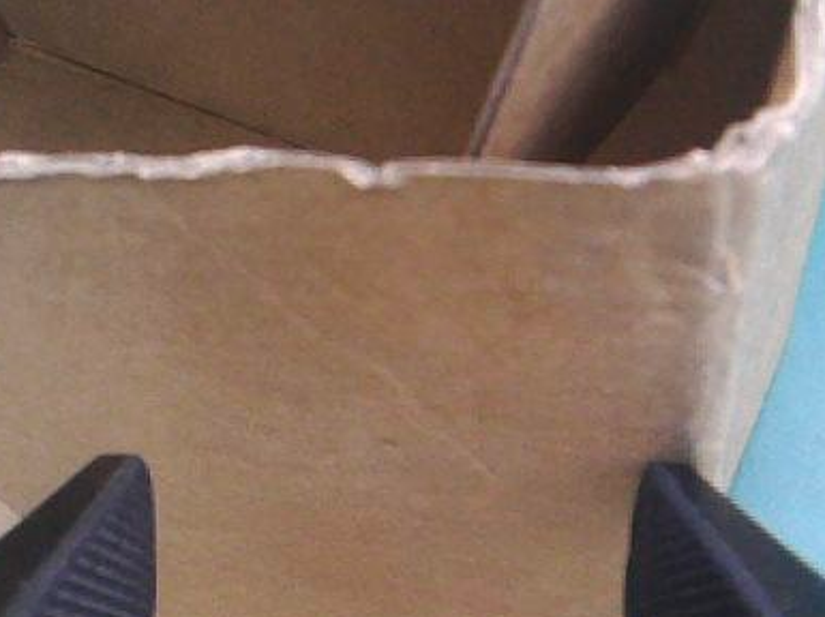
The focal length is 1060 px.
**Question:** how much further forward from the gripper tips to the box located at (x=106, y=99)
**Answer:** It's 233 mm.

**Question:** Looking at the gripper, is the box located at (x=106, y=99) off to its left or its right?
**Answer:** Looks like left.

